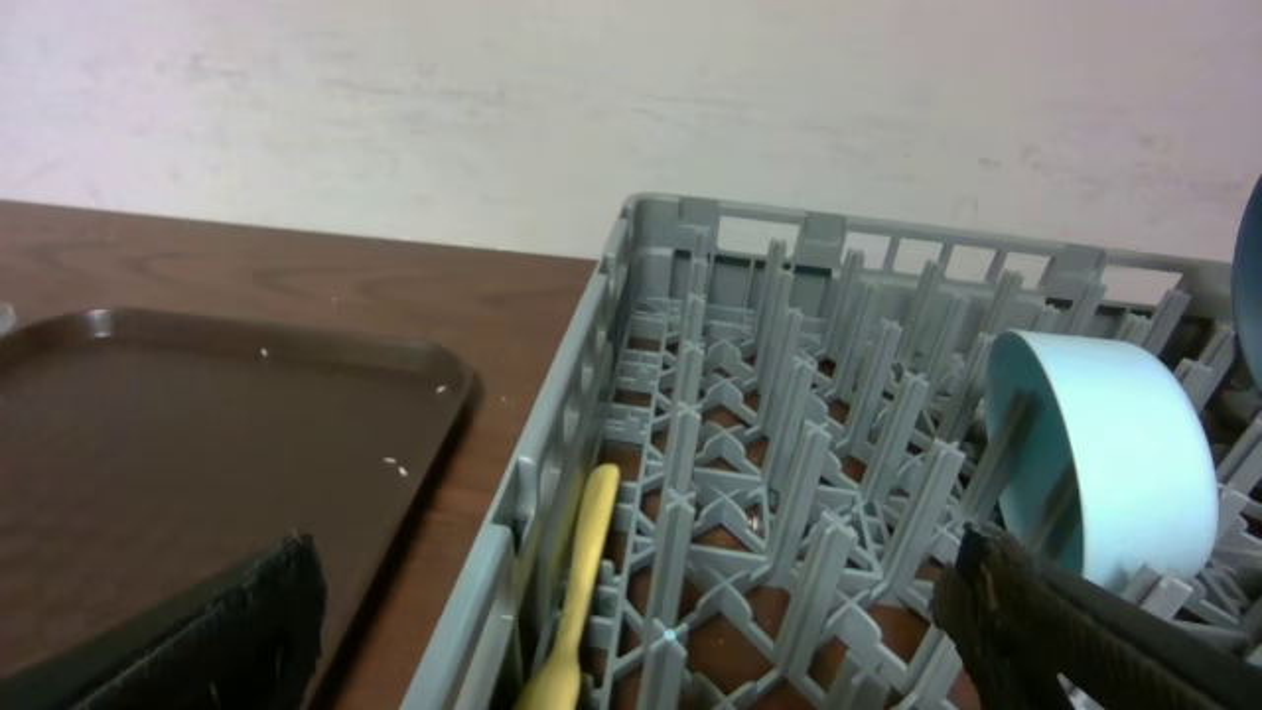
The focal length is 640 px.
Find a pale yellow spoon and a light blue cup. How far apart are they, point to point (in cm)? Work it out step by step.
Pale yellow spoon: pixel (549, 681), depth: about 21.8 cm
Light blue cup: pixel (1111, 494), depth: about 21.8 cm
Difference across the image: about 20.4 cm
Depth difference = 21.8 - 21.8 = 0.0 cm
Straight-line distance = sqrt(difference across the image^2 + depth difference^2) = sqrt(20.4^2 + 0.0^2) = 20.4 cm
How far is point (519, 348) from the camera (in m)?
0.47
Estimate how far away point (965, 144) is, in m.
0.54
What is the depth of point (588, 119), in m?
0.55
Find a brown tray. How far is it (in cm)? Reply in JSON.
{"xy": [208, 434], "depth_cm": 35.7}
